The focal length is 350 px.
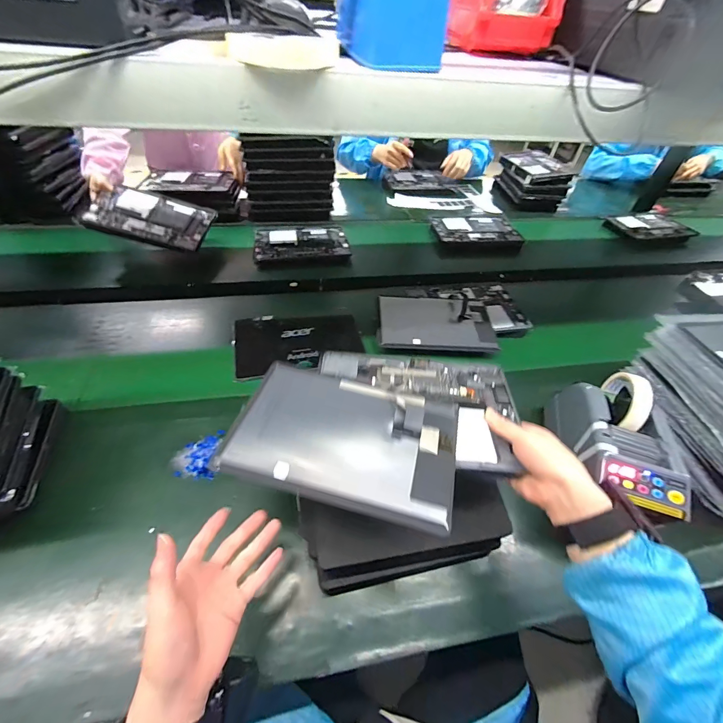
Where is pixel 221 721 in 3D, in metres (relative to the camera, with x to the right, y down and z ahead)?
(-0.121, 0.310, 0.297)

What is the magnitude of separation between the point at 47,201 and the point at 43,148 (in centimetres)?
14.5

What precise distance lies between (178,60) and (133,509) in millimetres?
530

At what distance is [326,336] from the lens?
0.723 meters

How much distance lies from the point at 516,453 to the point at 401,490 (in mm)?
140

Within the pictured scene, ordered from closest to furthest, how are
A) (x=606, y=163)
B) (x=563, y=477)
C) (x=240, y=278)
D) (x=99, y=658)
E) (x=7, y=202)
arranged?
1. (x=563, y=477)
2. (x=99, y=658)
3. (x=240, y=278)
4. (x=7, y=202)
5. (x=606, y=163)

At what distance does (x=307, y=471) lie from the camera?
1.233 ft

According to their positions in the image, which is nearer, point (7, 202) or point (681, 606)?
point (681, 606)

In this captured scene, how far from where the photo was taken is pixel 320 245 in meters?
0.944

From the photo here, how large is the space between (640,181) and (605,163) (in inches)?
6.19

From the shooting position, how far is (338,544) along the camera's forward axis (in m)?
0.399

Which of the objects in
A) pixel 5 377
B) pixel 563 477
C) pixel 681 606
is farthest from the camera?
pixel 5 377

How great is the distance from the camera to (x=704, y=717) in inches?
9.66

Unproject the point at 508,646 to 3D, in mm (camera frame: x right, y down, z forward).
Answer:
(243, 473, 572)

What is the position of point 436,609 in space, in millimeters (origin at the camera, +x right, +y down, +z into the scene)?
(93, 310, 431)

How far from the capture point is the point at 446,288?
84.0 centimetres

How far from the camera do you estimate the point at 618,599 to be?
288 mm

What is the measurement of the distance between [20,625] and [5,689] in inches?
2.40

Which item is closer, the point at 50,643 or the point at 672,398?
the point at 50,643

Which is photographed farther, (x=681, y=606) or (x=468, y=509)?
(x=468, y=509)

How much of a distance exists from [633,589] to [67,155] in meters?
1.541

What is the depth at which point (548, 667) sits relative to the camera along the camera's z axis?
1011mm

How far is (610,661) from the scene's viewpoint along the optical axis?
306 mm
